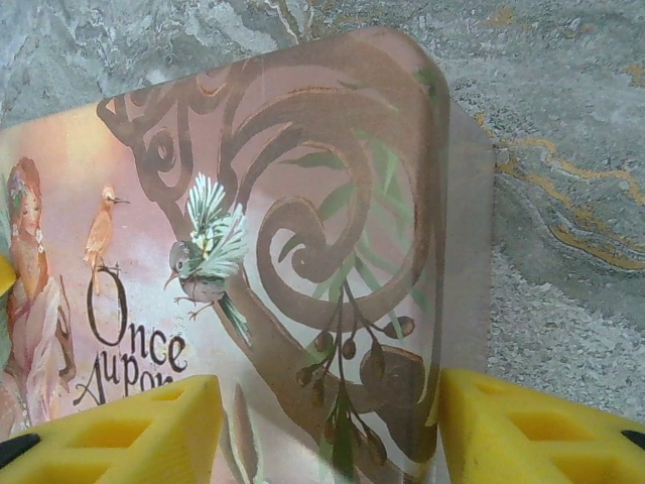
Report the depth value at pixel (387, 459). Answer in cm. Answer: The range from the camera to pixel (387, 459) is 7.9 centimeters.
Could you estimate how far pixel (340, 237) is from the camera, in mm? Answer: Seen from the camera, pixel (340, 237) lies at a depth of 83 millimeters.
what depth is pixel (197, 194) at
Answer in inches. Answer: The z-distance from the camera to pixel (197, 194) is 4.2 inches.
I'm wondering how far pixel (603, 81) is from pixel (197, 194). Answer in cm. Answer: The straight-line distance between pixel (197, 194) and pixel (603, 81) is 13.1 centimeters.
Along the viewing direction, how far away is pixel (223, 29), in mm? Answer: The distance from the camera to pixel (223, 29) is 215 millimeters.
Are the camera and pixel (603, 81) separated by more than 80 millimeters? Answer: Yes
